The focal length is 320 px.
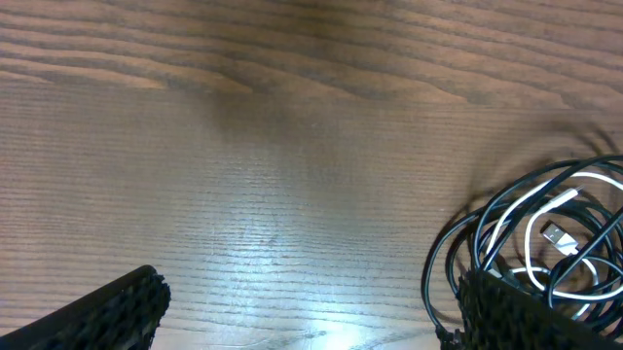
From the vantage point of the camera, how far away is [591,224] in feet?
0.831

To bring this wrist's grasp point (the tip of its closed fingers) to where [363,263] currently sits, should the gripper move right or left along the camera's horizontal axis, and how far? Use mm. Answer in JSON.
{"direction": "right", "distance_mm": 40}

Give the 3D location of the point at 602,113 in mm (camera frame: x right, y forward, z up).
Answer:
(232, 252, 50)

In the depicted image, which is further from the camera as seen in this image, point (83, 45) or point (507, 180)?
point (507, 180)

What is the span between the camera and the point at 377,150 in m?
0.238

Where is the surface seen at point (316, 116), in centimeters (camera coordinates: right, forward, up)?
(0.2, 23.1, 4.3)

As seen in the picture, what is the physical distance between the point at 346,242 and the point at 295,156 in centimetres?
7.7

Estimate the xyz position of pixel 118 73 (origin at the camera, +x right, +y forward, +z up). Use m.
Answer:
(-0.134, 0.215, 0.070)

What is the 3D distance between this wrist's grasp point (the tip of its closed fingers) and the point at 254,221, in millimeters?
146

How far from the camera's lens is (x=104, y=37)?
0.212 metres

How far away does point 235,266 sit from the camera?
23.7 cm

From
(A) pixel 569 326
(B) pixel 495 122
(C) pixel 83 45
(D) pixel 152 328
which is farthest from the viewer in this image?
(B) pixel 495 122

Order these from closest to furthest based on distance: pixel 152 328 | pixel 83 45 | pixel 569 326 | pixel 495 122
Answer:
pixel 569 326 < pixel 152 328 < pixel 83 45 < pixel 495 122

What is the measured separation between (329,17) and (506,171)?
7.14 inches

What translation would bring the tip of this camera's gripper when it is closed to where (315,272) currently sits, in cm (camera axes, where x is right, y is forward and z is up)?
(0.2, 14.8, -4.1)

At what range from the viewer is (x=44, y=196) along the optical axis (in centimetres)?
21.8

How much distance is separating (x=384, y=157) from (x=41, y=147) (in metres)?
0.241

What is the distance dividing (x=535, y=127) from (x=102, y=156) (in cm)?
32.5

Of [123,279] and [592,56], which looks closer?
[123,279]

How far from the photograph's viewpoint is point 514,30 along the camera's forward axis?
238 mm

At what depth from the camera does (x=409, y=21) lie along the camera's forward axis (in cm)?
23.0

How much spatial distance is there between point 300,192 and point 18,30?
0.215 meters

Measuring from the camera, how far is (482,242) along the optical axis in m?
0.245

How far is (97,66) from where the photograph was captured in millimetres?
213

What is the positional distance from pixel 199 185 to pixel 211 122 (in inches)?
1.82

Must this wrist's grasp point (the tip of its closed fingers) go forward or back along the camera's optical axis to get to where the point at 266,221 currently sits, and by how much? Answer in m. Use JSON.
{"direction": "forward", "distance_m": 0.140}

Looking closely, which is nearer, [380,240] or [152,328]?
[152,328]
